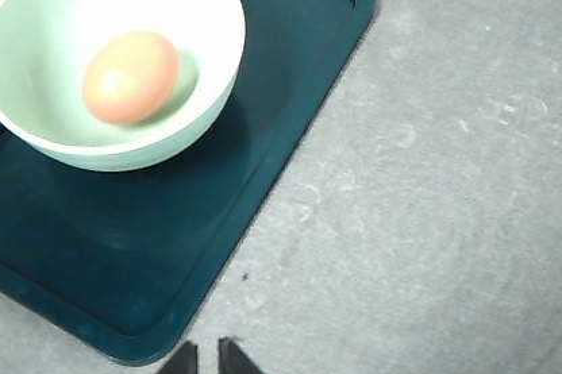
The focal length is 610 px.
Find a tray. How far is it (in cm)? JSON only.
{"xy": [169, 231], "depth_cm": 31.9}
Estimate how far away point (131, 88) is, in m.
0.314
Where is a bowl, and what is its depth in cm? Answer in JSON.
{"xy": [39, 54], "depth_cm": 32.9}
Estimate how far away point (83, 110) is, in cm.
34.0
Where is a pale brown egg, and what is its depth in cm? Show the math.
Pixel: (130, 76)
Endpoints: (93, 114), (168, 39)
Apparent size = √((168 - 93)² + (114 - 39)²) = 106 px
Real size ≈ 5.7 cm
Distance = focal length · real size / apparent size = 610 · 5.7 / 106 = 32.8 cm
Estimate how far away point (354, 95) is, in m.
0.348
